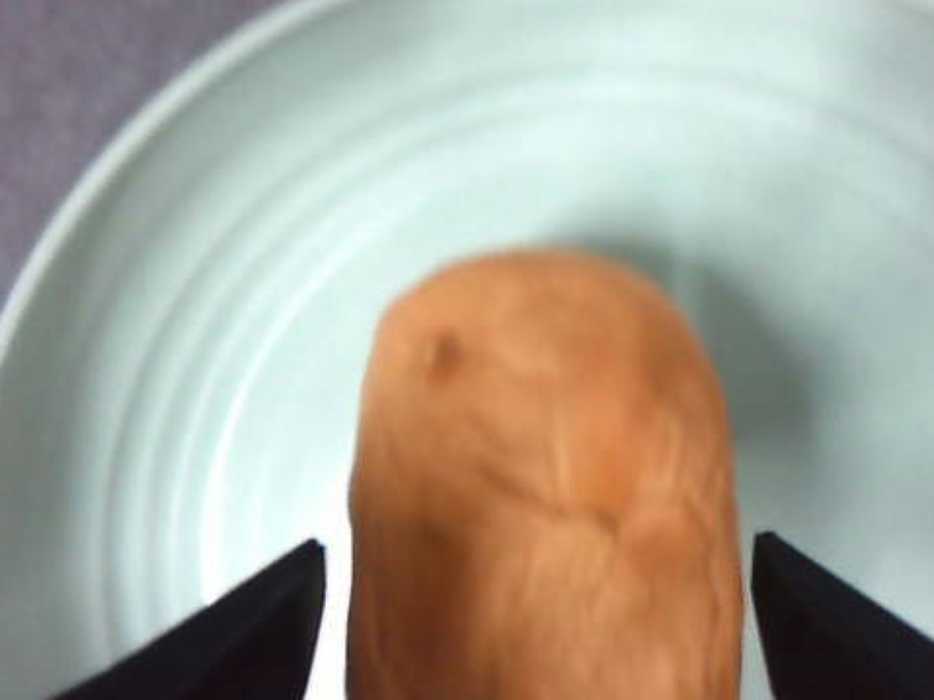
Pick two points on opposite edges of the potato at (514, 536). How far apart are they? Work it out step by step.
True size ≈ 4.7 cm
Opposite edges: (353, 536), (738, 536)
Size in the image = 738 - 353 = 385 px
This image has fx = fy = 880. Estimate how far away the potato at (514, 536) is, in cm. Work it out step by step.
Distance from the camera = focal length × true size / size in the image = 880 × 4.7 / 385 = 10.7 cm
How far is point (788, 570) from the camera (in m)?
0.114
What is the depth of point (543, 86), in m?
0.142
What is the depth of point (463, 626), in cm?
9.9
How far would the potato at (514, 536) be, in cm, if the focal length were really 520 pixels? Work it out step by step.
Distance from the camera = focal length × true size / size in the image = 520 × 4.7 / 385 = 6.3 cm
